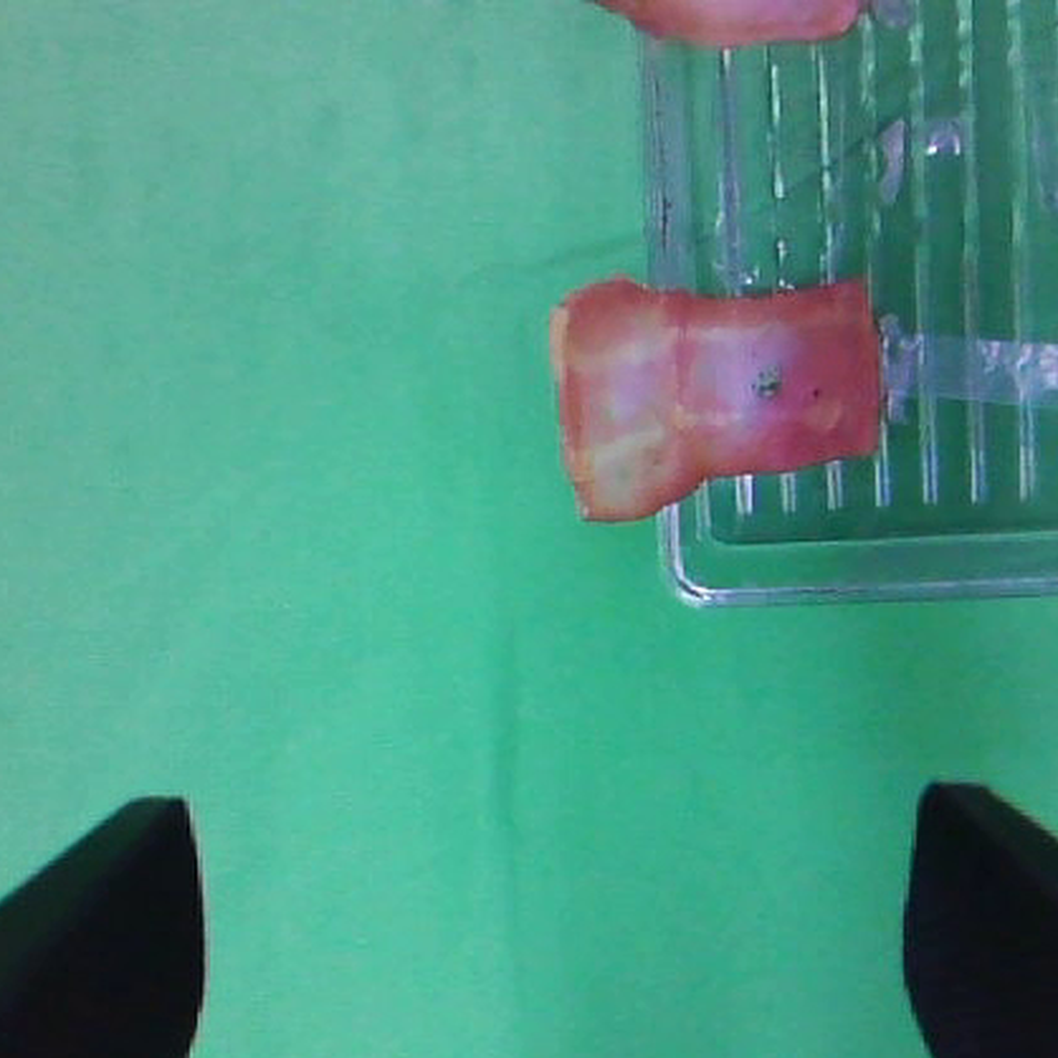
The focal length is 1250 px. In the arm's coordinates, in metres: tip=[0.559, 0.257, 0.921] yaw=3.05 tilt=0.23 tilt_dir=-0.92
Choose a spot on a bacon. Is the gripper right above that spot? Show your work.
Bacon: pixel (636, 418)
Spot straight below the gripper: (659, 534)
Error right in the picture ~ -0.001 m
Error up in the picture ~ 0.034 m
Picture right, in the arm's axes = (cos(yaw), sin(yaw)) = (cos(3.05), sin(3.05)) = (-0.996, 0.091)
Picture up, in the arm's axes = (-sin(yaw), cos(yaw)) = (-0.091, -0.996)
Move = error right * picture right + error up * picture up = -0.001 * (-0.996, 0.091) + 0.034 * (-0.091, -0.996) = (-0.002, -0.034) m
Goal = tip + move = (0.559, 0.257) + (-0.002, -0.034) = (0.557, 0.223) m
Distance to move = sqrt((-0.002)**2 + (-0.034)**2) = 0.034 m
Lined up (within 0.02 m)? 0.034 >= 0.02, so no
